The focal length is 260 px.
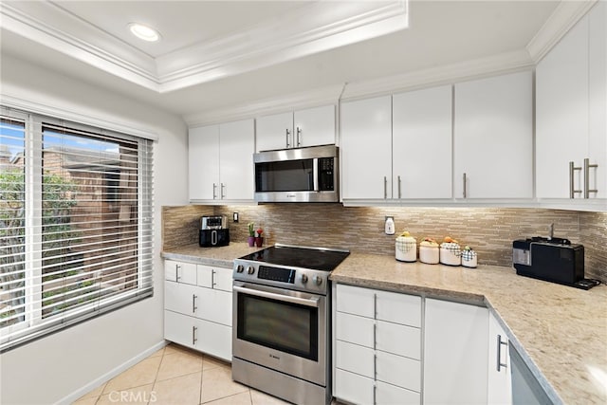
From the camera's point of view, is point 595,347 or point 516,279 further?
point 516,279

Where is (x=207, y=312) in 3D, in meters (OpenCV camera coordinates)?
(-0.84, 0.96, 2.24)

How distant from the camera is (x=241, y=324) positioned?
202cm

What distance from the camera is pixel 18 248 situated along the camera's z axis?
1.62 m

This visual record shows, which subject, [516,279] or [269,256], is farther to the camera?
[269,256]

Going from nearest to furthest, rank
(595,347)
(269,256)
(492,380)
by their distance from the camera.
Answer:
(595,347) < (492,380) < (269,256)

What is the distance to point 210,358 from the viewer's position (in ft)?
7.66

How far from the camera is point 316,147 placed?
6.80 feet

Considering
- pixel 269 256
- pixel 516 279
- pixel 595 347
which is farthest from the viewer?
pixel 269 256

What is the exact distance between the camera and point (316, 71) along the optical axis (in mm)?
1735

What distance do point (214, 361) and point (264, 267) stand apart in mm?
1127

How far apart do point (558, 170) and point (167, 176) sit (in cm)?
292

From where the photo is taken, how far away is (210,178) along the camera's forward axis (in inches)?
103

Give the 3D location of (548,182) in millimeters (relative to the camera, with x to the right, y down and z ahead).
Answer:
(1337, -109, 1399)

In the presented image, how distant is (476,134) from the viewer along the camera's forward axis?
5.47ft

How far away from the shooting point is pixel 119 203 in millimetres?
2199

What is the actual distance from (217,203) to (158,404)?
1631 mm

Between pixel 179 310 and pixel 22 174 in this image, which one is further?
pixel 179 310

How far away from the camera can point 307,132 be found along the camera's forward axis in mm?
2141

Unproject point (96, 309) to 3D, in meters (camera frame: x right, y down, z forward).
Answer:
(-1.62, 0.84, 2.01)

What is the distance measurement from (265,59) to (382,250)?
172 cm

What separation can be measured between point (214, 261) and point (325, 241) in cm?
101

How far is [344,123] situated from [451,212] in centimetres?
109
